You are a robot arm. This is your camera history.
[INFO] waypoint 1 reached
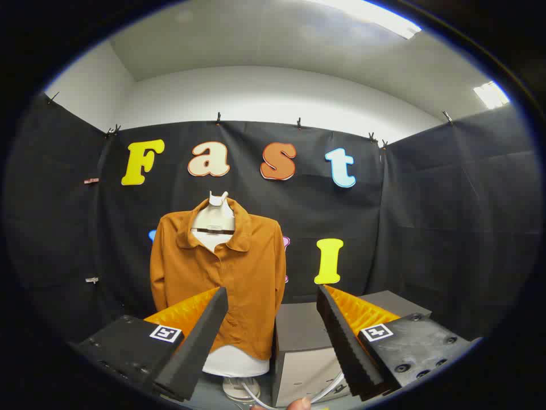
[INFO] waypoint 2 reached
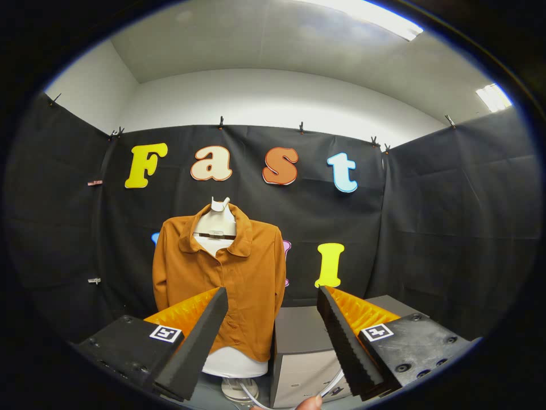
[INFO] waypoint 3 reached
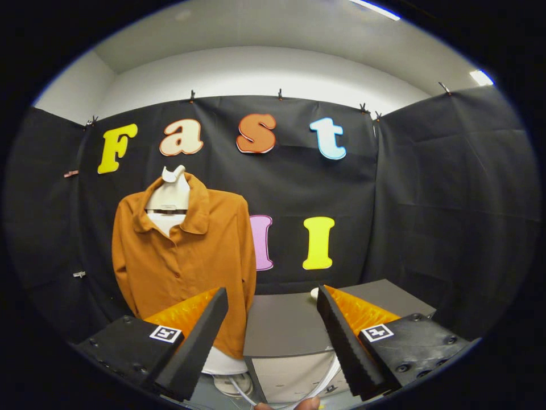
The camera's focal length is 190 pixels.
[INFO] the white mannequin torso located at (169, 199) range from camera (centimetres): 42.5
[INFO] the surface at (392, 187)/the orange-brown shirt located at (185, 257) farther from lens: surface at (392, 187)
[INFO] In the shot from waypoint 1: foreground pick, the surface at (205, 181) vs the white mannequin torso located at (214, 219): white mannequin torso located at (214, 219)
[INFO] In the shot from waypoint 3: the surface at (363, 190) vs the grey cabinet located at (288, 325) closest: grey cabinet located at (288, 325)
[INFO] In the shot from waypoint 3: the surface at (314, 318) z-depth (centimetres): 39.3
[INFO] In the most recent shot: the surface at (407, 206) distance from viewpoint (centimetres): 75.2
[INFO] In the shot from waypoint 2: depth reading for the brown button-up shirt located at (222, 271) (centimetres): 49.4
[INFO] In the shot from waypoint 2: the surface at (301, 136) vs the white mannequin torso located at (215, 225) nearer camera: white mannequin torso located at (215, 225)
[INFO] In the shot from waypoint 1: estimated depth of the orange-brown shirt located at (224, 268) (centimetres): 49.2
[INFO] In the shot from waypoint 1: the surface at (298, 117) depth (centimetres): 108.1
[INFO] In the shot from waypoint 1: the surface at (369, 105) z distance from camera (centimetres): 131.8
